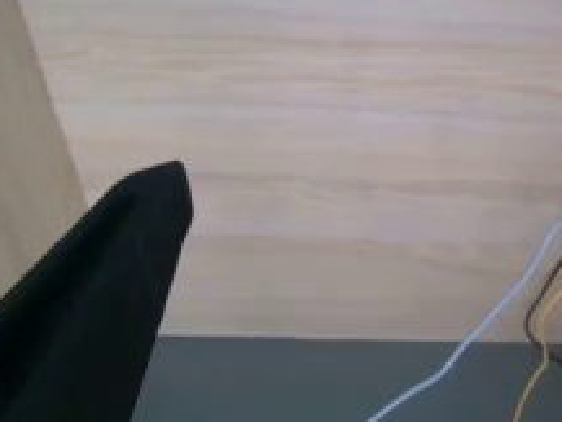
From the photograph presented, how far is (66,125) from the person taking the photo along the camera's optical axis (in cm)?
112.0

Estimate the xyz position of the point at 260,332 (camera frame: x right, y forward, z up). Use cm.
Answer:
(-2.5, 137.5, -19.3)

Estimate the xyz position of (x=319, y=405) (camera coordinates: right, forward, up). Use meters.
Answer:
(0.061, 1.284, -0.289)

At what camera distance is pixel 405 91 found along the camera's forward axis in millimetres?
1011

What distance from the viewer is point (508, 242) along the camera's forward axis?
116.2 cm

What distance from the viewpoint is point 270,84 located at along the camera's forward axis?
103.1 centimetres

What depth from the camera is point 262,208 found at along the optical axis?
46.39 inches

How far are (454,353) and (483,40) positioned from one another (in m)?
0.549

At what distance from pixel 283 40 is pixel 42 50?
0.881ft

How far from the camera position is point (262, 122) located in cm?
107.4

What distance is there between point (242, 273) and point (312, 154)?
0.843 ft

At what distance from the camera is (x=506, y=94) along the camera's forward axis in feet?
3.251

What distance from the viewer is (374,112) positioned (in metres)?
1.039

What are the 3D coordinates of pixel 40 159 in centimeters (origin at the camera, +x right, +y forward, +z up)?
(-26.1, 105.3, 5.5)

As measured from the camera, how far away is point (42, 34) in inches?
40.51

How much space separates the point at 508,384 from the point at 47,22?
0.788 m

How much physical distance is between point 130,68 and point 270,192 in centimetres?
23.6

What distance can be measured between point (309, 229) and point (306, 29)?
317 millimetres
